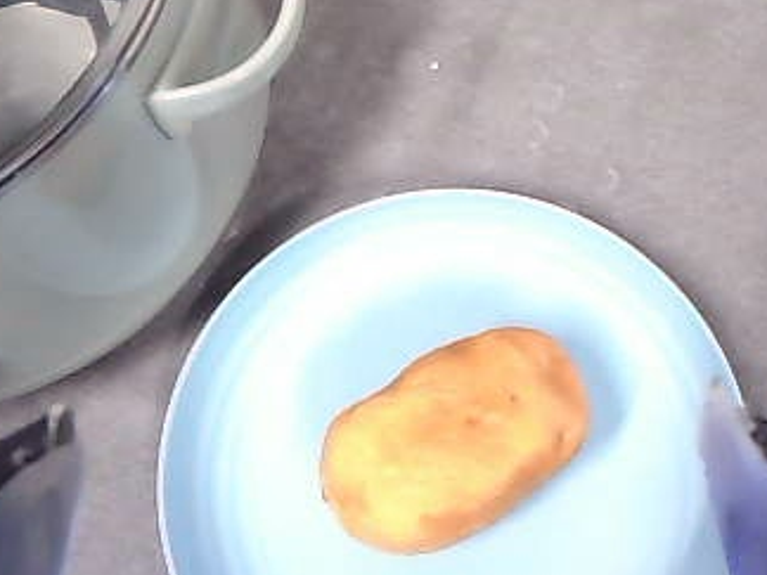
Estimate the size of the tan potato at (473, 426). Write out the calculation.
Physical size ≈ 9.0 cm
Opposite edges: (341, 521), (568, 360)
Size in pixels = √((568 − 341)² + (521 − 360)²) = 278 px
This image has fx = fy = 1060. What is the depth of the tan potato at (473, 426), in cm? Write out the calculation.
Depth = focal length × physical size ÷ size in pixels = 1060 × 9.0 ÷ 278 = 34.3 cm
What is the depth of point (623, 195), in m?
0.42
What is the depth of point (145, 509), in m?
0.38
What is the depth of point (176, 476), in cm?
36.7
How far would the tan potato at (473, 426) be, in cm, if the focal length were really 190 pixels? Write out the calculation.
Depth = focal length × physical size ÷ size in pixels = 190 × 9.0 ÷ 278 = 6.2 cm
